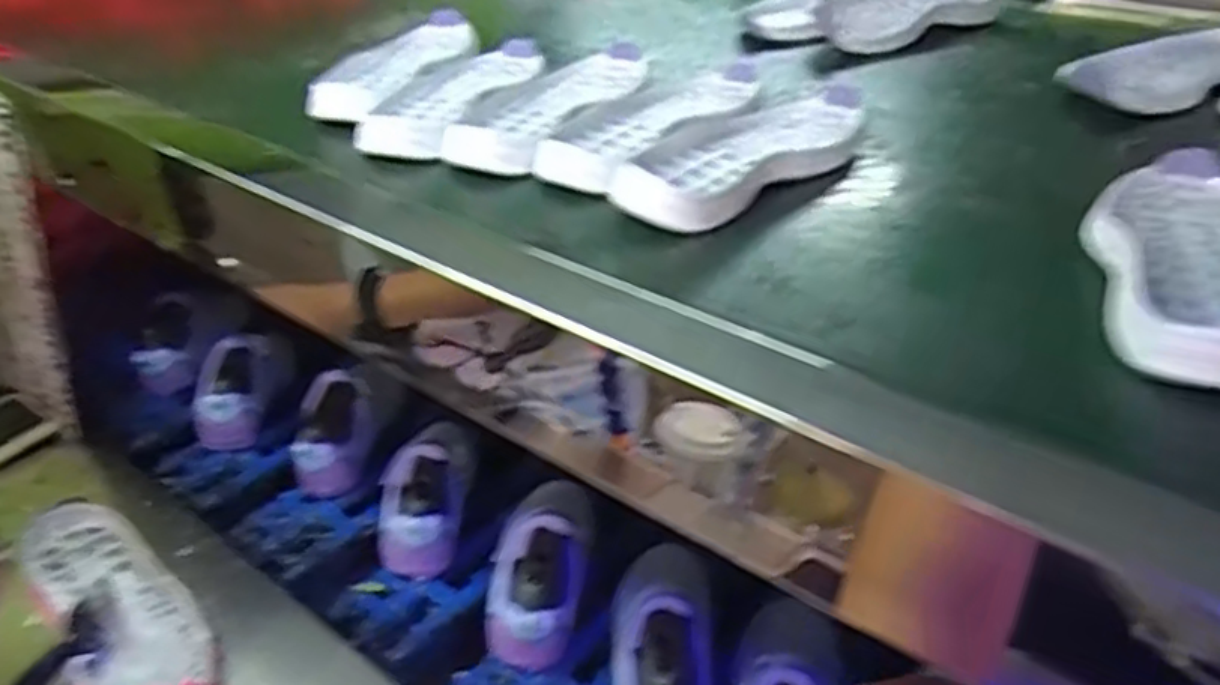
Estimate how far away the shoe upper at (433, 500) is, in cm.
80.6
